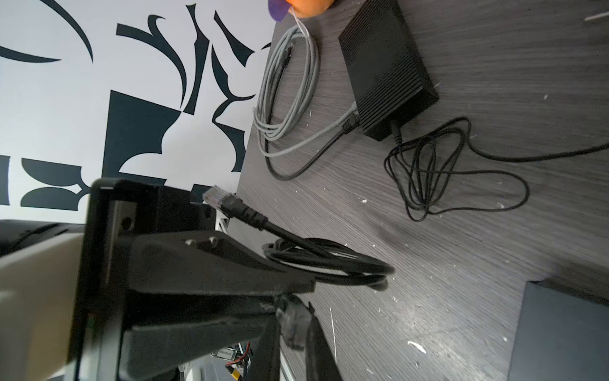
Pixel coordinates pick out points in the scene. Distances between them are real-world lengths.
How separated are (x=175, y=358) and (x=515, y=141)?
23.6cm

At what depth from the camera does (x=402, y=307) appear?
216 millimetres

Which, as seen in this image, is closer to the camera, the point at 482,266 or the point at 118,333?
the point at 118,333

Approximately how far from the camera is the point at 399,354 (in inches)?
8.36

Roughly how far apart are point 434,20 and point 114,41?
568 mm

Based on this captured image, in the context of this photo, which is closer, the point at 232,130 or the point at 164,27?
the point at 164,27

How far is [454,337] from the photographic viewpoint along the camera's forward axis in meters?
0.18

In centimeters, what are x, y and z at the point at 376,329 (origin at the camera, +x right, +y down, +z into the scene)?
(7.2, 13.1, 23.4)

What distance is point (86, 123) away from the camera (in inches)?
18.64

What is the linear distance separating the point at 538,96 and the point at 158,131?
0.64 m

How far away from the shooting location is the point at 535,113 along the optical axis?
161mm

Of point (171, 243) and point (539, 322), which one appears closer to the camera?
point (171, 243)

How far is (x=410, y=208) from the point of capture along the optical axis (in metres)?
0.22

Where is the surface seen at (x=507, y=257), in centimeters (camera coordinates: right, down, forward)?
(13.9, 4.3, 16.2)

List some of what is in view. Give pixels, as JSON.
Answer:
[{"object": "grey cable", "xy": [289, 92]}, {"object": "thin power cord", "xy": [447, 171]}]

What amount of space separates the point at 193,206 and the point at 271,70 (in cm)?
42.2

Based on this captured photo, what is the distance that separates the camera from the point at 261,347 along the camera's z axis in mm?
73

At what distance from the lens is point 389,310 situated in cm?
22.6
